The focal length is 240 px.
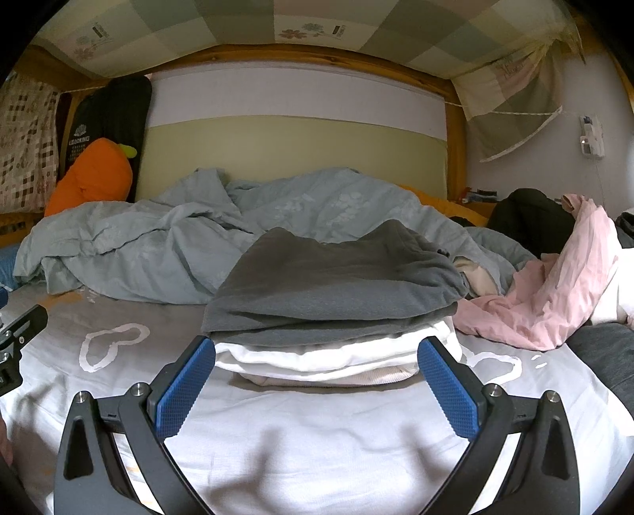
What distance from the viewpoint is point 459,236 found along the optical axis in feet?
1.46

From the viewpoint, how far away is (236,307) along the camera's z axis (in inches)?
7.22

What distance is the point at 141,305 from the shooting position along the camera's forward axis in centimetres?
37.7

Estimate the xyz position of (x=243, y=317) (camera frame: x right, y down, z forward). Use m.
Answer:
(-0.057, 0.039, 0.183)

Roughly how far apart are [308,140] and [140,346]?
91.9 centimetres

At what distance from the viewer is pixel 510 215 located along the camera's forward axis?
21.86 inches

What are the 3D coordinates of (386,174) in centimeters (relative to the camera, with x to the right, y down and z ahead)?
(31.4, -41.3, 100.1)

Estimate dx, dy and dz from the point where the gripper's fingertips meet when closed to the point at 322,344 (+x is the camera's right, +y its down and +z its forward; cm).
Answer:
(0.4, 2.9, 7.2)

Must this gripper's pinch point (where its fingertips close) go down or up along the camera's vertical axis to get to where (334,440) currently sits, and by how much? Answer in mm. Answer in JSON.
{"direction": "down", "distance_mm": 100}

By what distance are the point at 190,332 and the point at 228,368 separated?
164mm

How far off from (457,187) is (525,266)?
796mm

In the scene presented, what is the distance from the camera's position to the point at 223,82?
75.8 cm

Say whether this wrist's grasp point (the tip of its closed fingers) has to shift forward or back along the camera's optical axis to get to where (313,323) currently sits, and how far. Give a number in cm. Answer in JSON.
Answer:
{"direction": "forward", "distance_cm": 5.9}

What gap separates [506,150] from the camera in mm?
677

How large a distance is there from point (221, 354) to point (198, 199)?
0.65 metres

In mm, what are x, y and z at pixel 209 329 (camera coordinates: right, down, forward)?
(-86, 50, 180)

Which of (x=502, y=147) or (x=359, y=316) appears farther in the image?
(x=502, y=147)

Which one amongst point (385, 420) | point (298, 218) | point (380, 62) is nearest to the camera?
point (385, 420)

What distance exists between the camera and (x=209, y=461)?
0.401 ft

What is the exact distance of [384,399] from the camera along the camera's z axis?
0.665 feet

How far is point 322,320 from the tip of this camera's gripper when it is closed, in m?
0.06

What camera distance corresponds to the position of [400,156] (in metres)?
0.99

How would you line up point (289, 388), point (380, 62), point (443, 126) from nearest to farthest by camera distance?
point (289, 388)
point (380, 62)
point (443, 126)

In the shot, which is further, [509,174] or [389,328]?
[509,174]

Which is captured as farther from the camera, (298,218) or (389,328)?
(298,218)

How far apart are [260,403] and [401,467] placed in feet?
0.45

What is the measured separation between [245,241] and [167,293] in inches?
7.13
